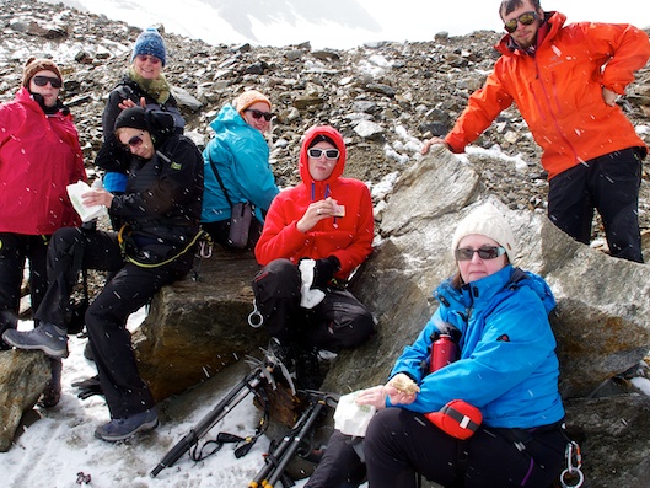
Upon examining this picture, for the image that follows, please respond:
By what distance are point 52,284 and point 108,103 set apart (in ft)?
7.46

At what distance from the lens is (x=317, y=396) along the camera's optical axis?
5125 mm

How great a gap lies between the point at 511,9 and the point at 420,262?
257 cm

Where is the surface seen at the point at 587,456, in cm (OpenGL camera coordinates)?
(194, -157, -426)

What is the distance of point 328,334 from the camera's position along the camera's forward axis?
5.23 m

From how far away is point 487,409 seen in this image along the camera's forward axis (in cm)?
376

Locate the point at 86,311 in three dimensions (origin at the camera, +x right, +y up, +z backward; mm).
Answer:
(-2346, -665, -5565)

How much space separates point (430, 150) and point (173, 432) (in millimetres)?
4260

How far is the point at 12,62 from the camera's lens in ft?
63.1

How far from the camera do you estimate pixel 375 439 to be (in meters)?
3.74

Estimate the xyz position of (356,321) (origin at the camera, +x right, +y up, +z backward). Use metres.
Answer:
(0.29, -0.70, -5.15)

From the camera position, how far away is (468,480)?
12.0ft

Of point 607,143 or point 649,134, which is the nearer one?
point 607,143

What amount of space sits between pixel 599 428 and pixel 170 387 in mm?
4190

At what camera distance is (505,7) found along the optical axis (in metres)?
5.48

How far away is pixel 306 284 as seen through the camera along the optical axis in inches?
204

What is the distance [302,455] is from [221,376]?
165cm

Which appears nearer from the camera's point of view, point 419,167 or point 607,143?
point 607,143

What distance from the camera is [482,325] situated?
3883 millimetres

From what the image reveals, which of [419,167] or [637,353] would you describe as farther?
[419,167]

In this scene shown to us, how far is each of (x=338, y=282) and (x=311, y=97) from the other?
7.55 meters

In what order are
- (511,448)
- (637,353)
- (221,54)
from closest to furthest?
(511,448) → (637,353) → (221,54)

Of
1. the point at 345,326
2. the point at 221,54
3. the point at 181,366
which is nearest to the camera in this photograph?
the point at 345,326
